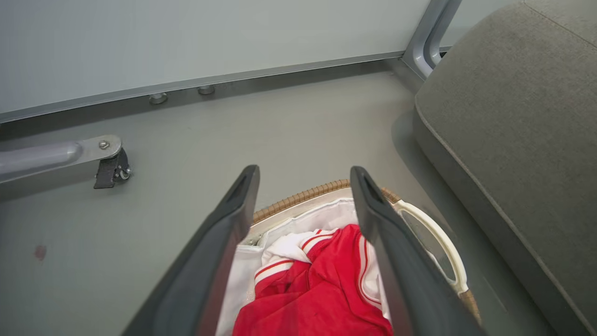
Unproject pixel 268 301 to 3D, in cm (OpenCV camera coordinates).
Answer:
(-3.4, 16.1, 25.5)

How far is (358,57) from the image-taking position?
0.586m

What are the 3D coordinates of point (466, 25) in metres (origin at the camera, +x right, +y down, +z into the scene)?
(0.492, -0.396, 0.648)

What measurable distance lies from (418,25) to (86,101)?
0.758 metres

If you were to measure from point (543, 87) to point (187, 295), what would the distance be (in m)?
0.402

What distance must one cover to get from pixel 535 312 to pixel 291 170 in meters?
0.506

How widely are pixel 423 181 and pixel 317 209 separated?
306 millimetres

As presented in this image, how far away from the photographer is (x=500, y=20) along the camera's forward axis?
0.302 metres

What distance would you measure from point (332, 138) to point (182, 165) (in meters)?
0.317

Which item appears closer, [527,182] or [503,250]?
[527,182]

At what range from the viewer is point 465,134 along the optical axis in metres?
0.357

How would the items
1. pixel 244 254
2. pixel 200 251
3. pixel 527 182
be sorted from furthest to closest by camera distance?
pixel 527 182
pixel 244 254
pixel 200 251

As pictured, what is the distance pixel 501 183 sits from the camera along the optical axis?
1.065ft

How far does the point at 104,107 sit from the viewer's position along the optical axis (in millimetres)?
481

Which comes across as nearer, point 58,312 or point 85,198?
point 58,312

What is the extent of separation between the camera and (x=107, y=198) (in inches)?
14.94

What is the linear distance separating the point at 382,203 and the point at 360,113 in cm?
52.7

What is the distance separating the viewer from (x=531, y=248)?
0.307m

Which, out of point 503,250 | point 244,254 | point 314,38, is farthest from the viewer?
point 314,38

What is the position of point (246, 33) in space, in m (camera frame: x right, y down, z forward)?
(-0.097, -0.236, 0.422)

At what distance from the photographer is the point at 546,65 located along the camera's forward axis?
0.257 meters

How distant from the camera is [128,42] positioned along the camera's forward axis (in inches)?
13.88

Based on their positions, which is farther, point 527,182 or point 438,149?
point 438,149
